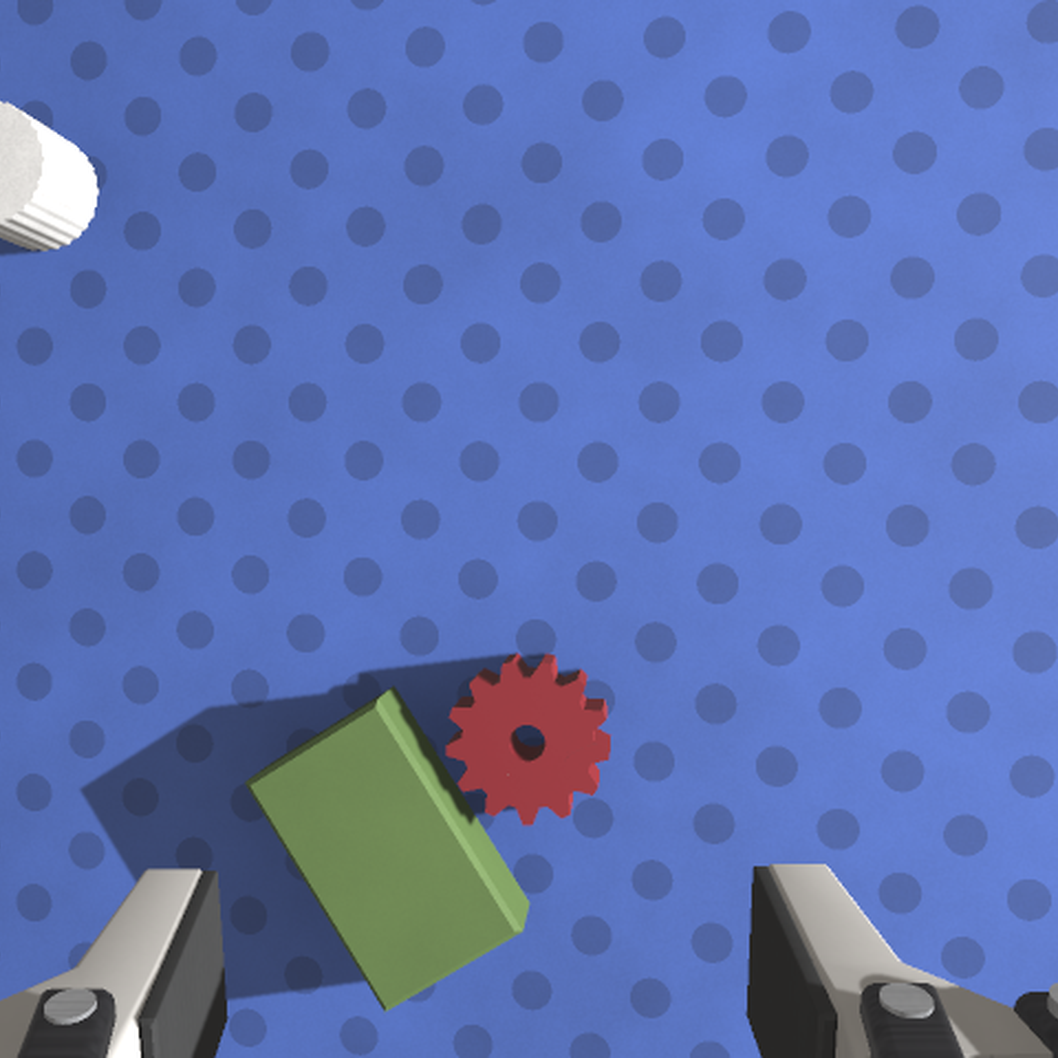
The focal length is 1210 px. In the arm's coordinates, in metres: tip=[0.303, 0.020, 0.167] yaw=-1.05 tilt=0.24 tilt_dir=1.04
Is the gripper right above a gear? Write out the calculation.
Gear: at (519, 761)
Going straight down, the gripper lands at: (555, 722)
Gap right in the picture ≈ -0.008 m
Gap up in the picture ≈ -0.009 m
Picture right, in the arm's axes = (cos(yaw), sin(yaw)) = (cos(-1.05), sin(-1.05)) = (0.498, -0.867)
Picture up, in the arm's axes = (-sin(yaw), cos(yaw)) = (0.867, 0.498)
Move = gap right × picture right + gap up × picture up = -0.008 × (0.498, -0.867) + (-0.009) × (0.867, 0.498) = (-0.012, 0.002) m
Target = tip + move = (0.303, 0.020) + (-0.012, 0.002) = (0.291, 0.022) m
Length of the move = √((-0.012)² + 0.002²) = 0.012 m
Lined up (within 0.02 m)? 0.012 < 0.02, so yes
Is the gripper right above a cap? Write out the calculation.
Cap: at (12, 175)
Going straight down, the gripper lands at: (555, 722)
Gap right in the picture ≈ -0.123 m
Gap up in the picture ≈ 0.127 m
Picture right, in the arm's axes = (cos(yaw), sin(yaw)) = (cos(-1.05), sin(-1.05)) = (0.498, -0.867)
Picture up, in the arm's axes = (-sin(yaw), cos(yaw)) = (0.867, 0.498)
Move = gap right × picture right + gap up × picture up = -0.123 × (0.498, -0.867) + 0.127 × (0.867, 0.498) = (0.049, 0.170) m
Target = tip + move = (0.303, 0.020) + (0.049, 0.170) = (0.352, 0.190) m
Length of the move = √(0.049² + 0.170²) = 0.177 m
Lined up (within 0.02 m)? 0.177 ≥ 0.02, so no
